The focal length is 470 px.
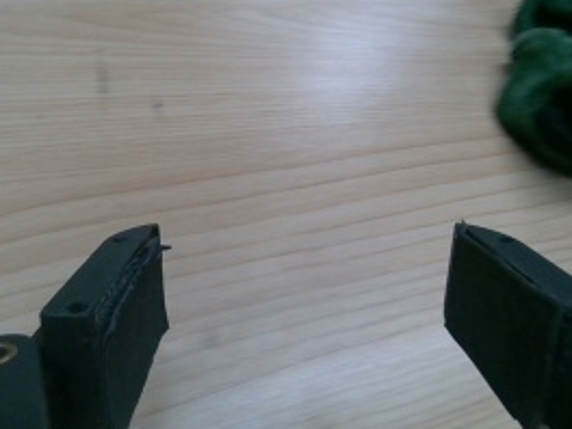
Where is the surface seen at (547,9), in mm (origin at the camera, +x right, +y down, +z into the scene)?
(147, -116, 277)

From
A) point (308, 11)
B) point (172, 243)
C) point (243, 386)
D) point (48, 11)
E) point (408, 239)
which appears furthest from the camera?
point (308, 11)

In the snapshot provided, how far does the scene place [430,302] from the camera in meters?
0.166

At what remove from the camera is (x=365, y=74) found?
0.235 meters

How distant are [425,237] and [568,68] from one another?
10.9 centimetres

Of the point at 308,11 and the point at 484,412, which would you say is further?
the point at 308,11

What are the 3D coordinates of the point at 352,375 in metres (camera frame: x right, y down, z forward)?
(0.020, 0.050, 0.144)

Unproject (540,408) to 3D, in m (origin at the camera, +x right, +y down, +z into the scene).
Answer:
(0.040, 0.031, 0.075)

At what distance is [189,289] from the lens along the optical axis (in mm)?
149

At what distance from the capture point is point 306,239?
0.170m

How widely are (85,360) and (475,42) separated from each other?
276 mm

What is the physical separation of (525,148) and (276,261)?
14.0 centimetres

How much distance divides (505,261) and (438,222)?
106 millimetres

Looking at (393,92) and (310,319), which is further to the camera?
(393,92)

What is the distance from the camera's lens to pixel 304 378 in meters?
0.140

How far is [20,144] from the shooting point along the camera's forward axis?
0.167m

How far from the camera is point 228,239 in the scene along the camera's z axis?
163mm

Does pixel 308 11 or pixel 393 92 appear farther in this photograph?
pixel 308 11

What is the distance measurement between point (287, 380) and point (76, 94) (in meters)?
0.139

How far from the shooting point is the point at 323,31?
0.249m

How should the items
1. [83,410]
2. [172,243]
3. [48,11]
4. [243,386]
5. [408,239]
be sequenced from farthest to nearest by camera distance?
[48,11] → [408,239] → [172,243] → [243,386] → [83,410]

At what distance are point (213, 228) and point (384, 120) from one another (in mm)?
100

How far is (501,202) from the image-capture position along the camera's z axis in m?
0.202
